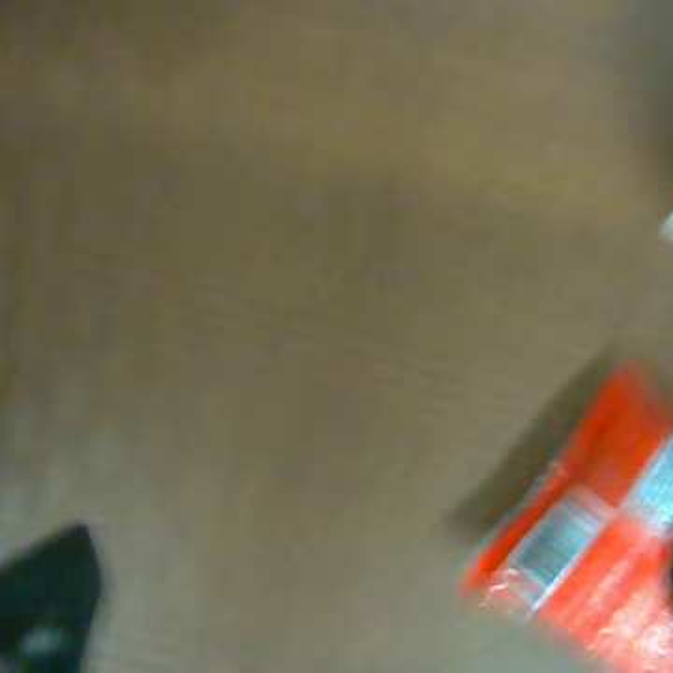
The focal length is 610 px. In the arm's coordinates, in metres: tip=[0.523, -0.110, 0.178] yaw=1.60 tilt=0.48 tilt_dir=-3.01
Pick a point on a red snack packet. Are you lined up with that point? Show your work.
Red snack packet: at (569, 571)
Spot straight below the gripper: (410, 419)
Error right in the picture ≈ 0.072 m
Error up in the picture ≈ -0.068 m
Picture right, in the arm's axes = (cos(yaw), sin(yaw)) = (cos(1.60), sin(1.60)) = (-0.029, 1.000)
Picture up, in the arm's axes = (-sin(yaw), cos(yaw)) = (-1.000, -0.029)
Move = error right × picture right + error up × picture up = 0.072 × (-0.029, 1.000) + (-0.068) × (-1.000, -0.029) = (0.066, 0.074) m
Target = tip + move = (0.523, -0.110) + (0.066, 0.074) = (0.589, -0.036) m
Length of the move = √(0.066² + 0.074²) = 0.099 m
Lined up (within 0.02 m)? 0.099 ≥ 0.02, so no
